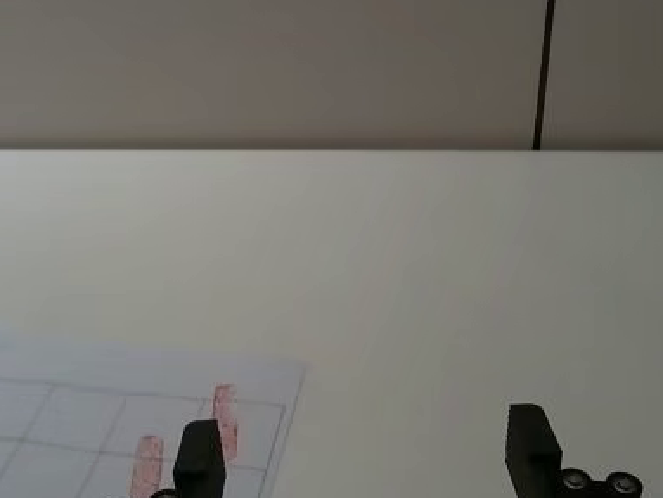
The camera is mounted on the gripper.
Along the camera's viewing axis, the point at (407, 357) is 13.1 in out.
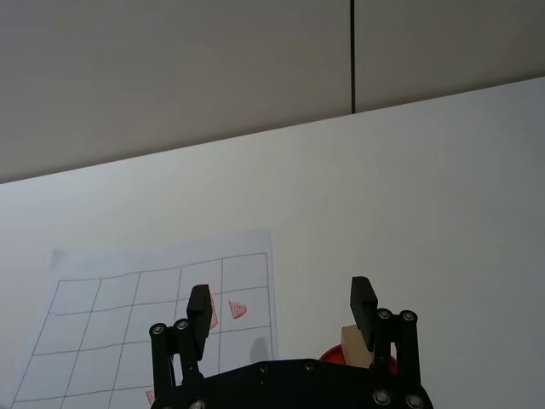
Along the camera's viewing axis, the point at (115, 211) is 14.2 in out.
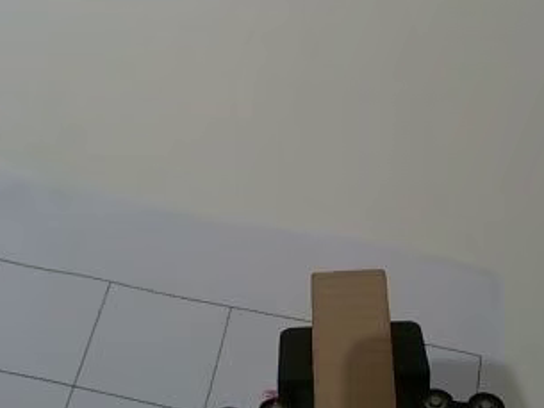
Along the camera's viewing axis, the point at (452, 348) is 8.6 in out.
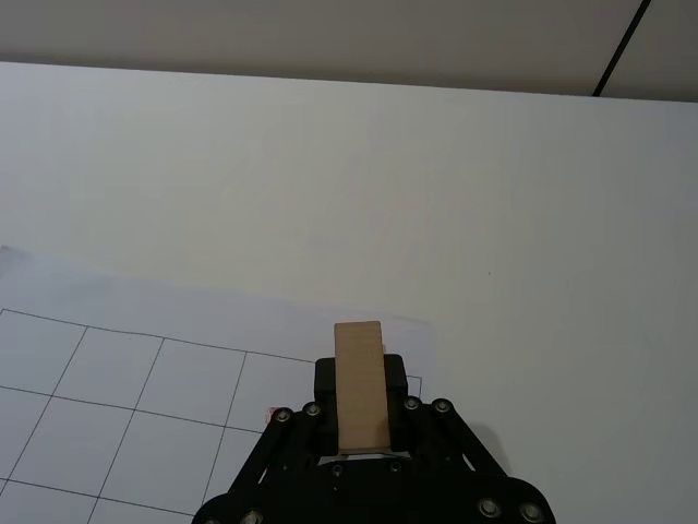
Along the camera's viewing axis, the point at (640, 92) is 11.0 in out.
